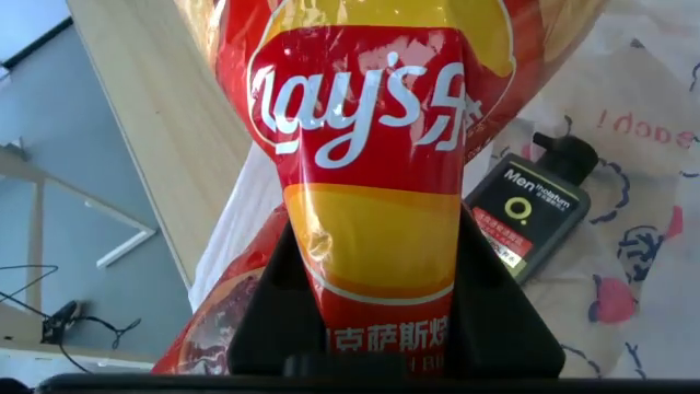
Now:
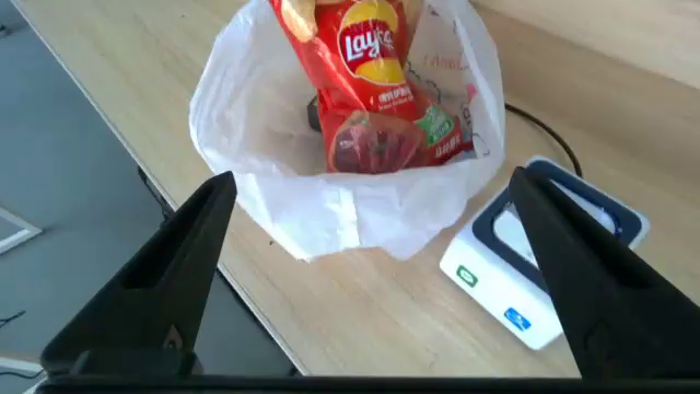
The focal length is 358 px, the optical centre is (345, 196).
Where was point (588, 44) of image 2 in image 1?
out of view
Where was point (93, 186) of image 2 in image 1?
hidden
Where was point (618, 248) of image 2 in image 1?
on the gripper
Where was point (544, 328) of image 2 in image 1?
out of view
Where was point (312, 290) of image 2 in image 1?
out of view
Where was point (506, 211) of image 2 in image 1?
out of view
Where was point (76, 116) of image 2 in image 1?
hidden
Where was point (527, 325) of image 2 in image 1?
out of view
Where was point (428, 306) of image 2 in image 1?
out of view
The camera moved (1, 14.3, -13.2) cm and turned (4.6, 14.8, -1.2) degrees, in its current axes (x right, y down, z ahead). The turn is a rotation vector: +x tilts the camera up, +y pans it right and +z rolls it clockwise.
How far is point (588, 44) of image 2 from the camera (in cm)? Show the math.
In image 1: out of view, so can't triangulate
Depth by eye ≈ 44.3 cm
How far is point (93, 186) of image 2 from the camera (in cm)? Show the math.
In image 1: hidden, so can't triangulate
Depth by eye ≈ 145.4 cm
